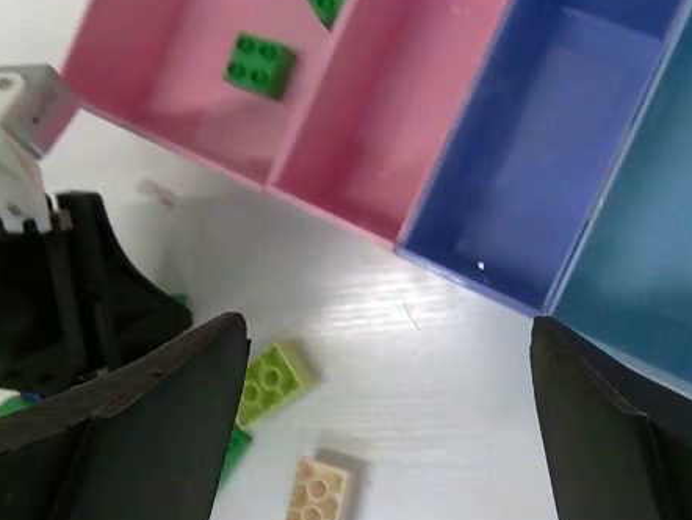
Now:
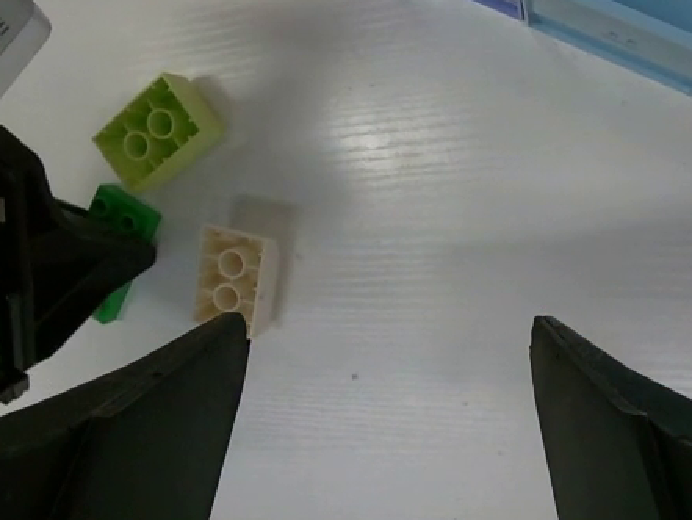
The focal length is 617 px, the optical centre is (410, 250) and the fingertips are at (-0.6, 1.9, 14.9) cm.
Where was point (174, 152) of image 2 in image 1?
[279, 401]
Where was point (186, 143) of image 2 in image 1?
[288, 394]
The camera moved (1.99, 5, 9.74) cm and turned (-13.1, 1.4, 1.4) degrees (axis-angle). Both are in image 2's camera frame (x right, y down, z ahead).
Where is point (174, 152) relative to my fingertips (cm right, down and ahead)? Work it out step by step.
Match in image 1: (279, 401)
Lens distortion: small
Without the rotation = (279, 401) rotated by (13.1, -1.4, -1.4) degrees = (269, 261)
Shift in y = 261 - 152 = 109 px
Pixels from centre = 261 - 250 = 11 px
Depth = (focal length · move down - pixels from centre · move ahead) / shift = (617 · 5 - 11 · 9.74) / 109 = (3085 - 107.14) / 109 = 2977.86 / 109 = 27.3 cm
Right of the camera = (x - centre x) · depth / focal length = (174 - 410) · 27.3 / 617 = -10.4 cm
Down from the camera = (y - centre y) · depth / focal length = (152 - 250) · 27.3 / 617 = -4.3 cm
From the fingertips = (right, down, depth) - fingertips = (-10.4, -4.3, 27.3) - (-0.6, 1.9, 14.9) = (-9.8, -6.2, 12.4) cm
Is that point where the fingertips would close? no
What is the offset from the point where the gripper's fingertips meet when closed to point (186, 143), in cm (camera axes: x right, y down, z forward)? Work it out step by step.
Match in image 1: (288, 394)
Lens distortion: small
Without the rotation = (288, 394) rotated by (13.1, -1.4, -1.4) degrees = (277, 254)
Shift in y = 254 - 143 = 111 px
Pixels from centre = 254 - 250 = 4 px
Depth = (focal length · move down - pixels from centre · move ahead) / shift = (617 · 5 - 4 · 9.74) / 111 = (3085 - 38.96) / 111 = 3046.04 / 111 = 27.4 cm
Right of the camera = (x - centre x) · depth / focal length = (186 - 410) · 27.4 / 617 = -9.9 cm
Down from the camera = (y - centre y) · depth / focal length = (143 - 250) · 27.4 / 617 = -4.8 cm
From the fingertips = (right, down, depth) - fingertips = (-9.9, -4.8, 27.4) - (-0.6, 1.9, 14.9) = (-9.3, -6.7, 12.5) cm
Is that point where the fingertips would close? no
